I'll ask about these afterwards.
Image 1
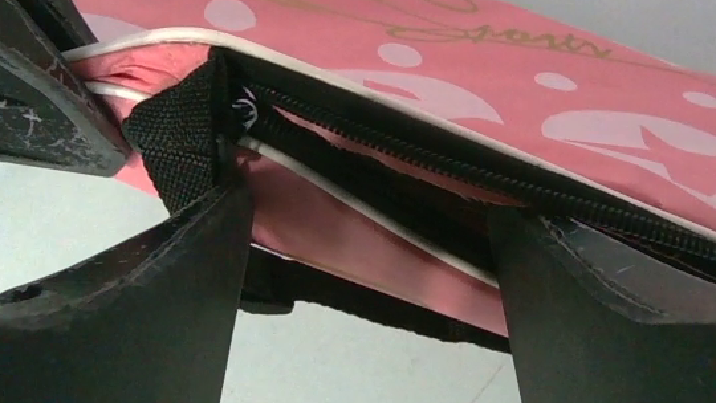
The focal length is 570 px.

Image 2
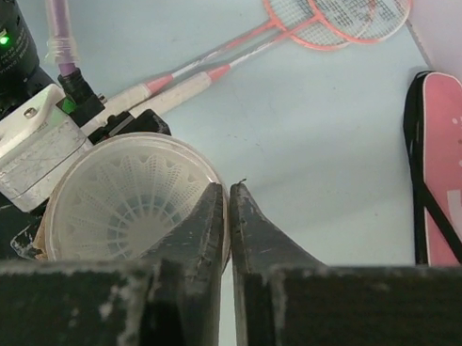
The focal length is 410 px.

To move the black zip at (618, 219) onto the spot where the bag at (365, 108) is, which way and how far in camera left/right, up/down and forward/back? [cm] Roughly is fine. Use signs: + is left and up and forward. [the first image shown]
[5, 2, 0]
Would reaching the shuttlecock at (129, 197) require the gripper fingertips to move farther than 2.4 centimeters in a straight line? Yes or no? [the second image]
yes
